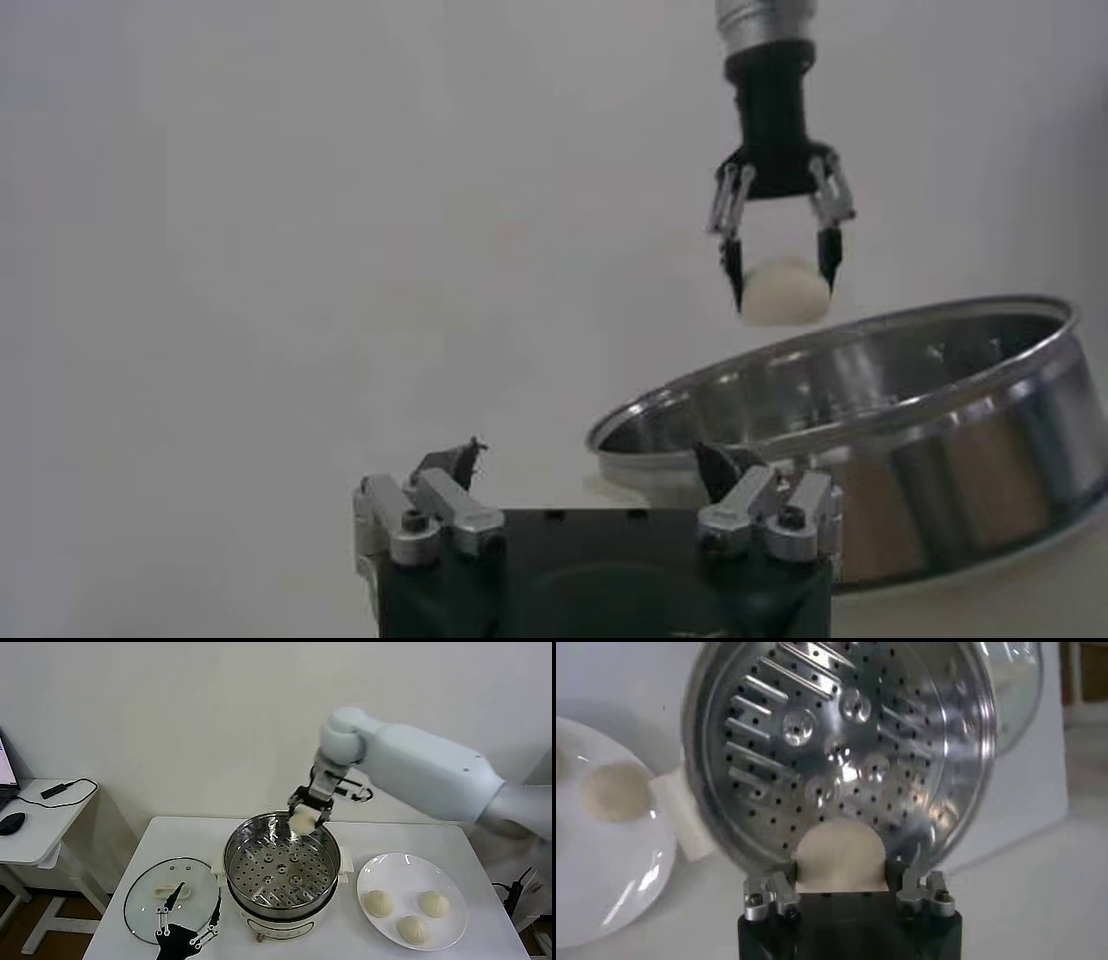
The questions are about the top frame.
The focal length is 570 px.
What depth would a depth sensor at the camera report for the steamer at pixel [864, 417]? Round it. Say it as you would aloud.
Nine inches
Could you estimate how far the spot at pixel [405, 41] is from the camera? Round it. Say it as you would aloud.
Twenty-five inches
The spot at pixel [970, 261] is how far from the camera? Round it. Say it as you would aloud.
Twenty-nine inches
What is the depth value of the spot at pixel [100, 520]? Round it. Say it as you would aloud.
Twenty-three inches
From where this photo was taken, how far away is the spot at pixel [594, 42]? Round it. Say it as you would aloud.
Twenty-six inches
